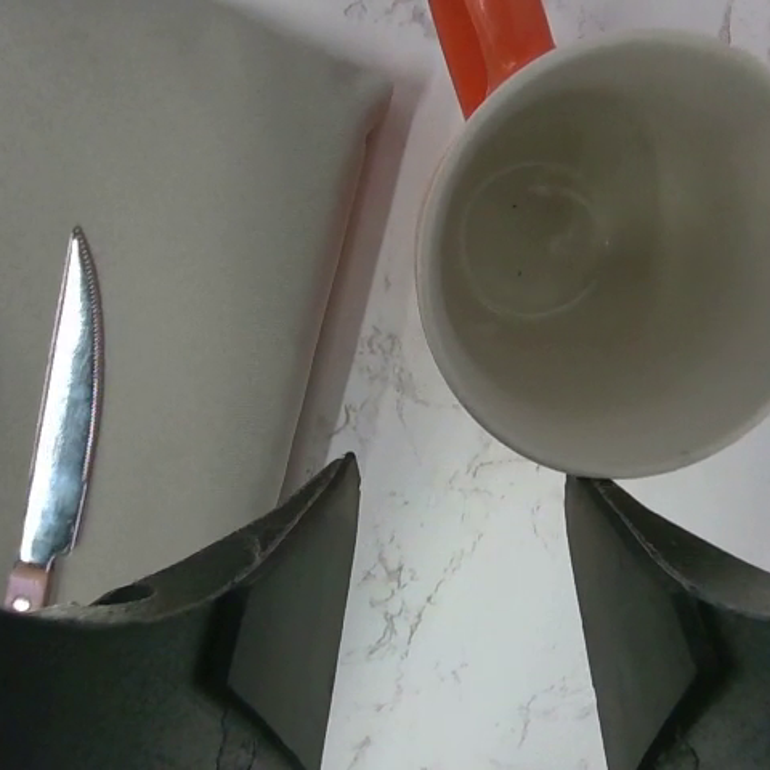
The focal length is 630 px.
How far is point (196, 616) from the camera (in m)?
0.062
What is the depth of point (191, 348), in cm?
20.2
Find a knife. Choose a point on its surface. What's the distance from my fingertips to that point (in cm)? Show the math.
Where the fingertips would meet: pixel (460, 474), depth ≈ 14.9 cm
Knife: pixel (71, 405), depth ≈ 20.3 cm
Forward = object depth - fingertip depth = 20.3 - 14.9 = 5.4 cm
Right of the fingertips ≈ -12.8 cm
Down from the fingertips ≈ -1.5 cm
Straight-line distance = √(forward² + right² + down²) = √(5.4² + (-12.8)² + (-1.5)²) = 14.0 cm
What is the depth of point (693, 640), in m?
0.065
